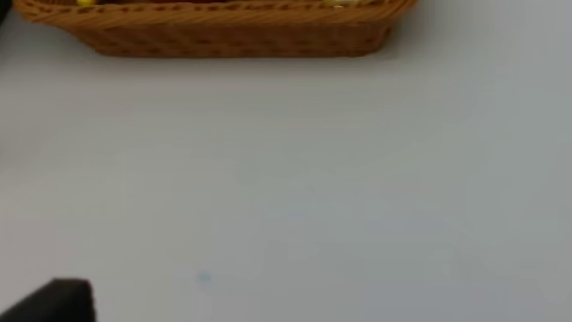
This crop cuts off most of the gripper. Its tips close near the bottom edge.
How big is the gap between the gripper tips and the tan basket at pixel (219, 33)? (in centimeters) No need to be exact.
Right now, the tan basket at pixel (219, 33) is 42 centimetres from the gripper tips.
